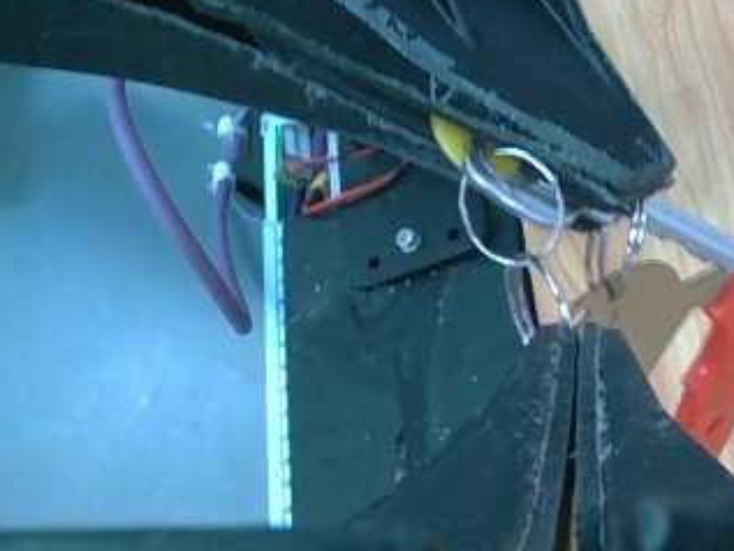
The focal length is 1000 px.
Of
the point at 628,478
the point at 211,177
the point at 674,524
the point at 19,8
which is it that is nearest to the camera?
the point at 674,524

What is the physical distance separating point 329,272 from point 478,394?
0.102 meters

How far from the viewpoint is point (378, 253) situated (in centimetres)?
45.7

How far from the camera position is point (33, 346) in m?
0.564

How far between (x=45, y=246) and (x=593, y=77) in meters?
0.481

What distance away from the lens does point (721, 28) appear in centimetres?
41.1

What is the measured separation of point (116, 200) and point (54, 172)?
60mm

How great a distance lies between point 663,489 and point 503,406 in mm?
28

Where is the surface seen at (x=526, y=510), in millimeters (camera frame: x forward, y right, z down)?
(80, 13, 19)

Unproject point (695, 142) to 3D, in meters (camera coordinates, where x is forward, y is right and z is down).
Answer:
(0.398, 0.137, -0.056)

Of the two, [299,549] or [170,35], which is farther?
[170,35]

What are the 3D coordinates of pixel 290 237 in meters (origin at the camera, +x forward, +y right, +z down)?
(0.495, -0.034, -0.019)

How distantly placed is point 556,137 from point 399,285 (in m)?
0.300

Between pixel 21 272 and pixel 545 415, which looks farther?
pixel 21 272

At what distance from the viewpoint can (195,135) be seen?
56.0 centimetres

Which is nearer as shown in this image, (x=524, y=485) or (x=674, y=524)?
(x=674, y=524)

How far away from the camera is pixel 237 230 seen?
518mm

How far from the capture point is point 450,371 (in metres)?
0.418

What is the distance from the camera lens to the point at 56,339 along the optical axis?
1.825 feet

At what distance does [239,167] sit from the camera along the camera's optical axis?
0.533m

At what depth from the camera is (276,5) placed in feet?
0.464

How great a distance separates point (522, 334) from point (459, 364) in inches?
1.19

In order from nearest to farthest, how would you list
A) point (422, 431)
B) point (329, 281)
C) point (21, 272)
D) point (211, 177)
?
point (422, 431)
point (329, 281)
point (211, 177)
point (21, 272)
